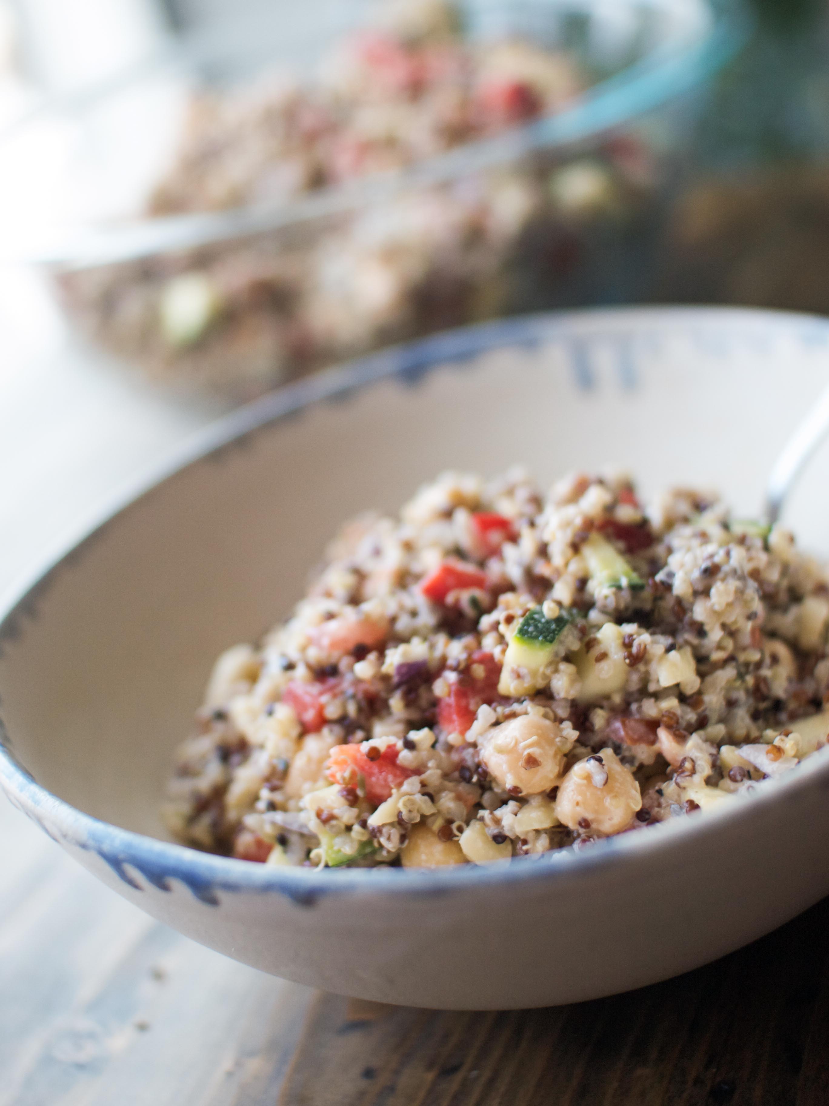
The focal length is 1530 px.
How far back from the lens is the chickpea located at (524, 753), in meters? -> ~0.196 meters
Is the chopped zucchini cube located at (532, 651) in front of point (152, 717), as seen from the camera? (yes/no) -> Yes
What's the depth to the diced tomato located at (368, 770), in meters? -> ~0.204 meters
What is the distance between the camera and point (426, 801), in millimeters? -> ~199 millimeters
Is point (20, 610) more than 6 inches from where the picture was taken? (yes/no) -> Yes
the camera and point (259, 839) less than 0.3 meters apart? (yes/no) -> Yes
